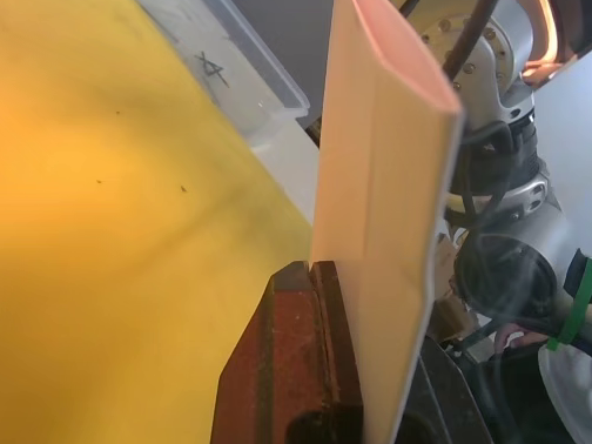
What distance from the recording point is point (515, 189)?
29.7cm

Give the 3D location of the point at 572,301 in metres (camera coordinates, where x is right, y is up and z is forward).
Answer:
(0.187, -0.054, 0.312)

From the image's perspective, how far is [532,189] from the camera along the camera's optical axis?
0.982ft

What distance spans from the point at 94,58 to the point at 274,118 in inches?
8.38

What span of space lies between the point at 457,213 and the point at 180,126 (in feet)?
0.697

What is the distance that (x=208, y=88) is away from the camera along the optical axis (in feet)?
1.468

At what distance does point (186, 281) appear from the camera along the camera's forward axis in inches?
9.89

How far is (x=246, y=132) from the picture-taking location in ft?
1.480

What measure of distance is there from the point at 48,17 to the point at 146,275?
198 millimetres

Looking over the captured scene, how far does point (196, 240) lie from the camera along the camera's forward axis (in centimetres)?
28.2

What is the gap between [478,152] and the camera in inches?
11.17

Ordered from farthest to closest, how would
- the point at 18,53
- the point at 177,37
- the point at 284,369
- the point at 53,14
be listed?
1. the point at 177,37
2. the point at 53,14
3. the point at 18,53
4. the point at 284,369

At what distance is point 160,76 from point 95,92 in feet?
0.325

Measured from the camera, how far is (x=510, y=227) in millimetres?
309

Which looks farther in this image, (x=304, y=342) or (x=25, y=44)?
(x=25, y=44)

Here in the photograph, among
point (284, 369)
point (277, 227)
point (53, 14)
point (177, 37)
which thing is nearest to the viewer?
point (284, 369)

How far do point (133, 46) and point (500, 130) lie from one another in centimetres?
28.6

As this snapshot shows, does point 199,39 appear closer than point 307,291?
No

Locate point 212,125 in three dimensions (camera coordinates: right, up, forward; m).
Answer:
(-0.072, 0.084, 0.404)

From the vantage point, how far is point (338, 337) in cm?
6.4

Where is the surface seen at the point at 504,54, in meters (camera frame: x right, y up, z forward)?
(0.108, 0.087, 0.243)

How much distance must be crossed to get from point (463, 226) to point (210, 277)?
0.170 m
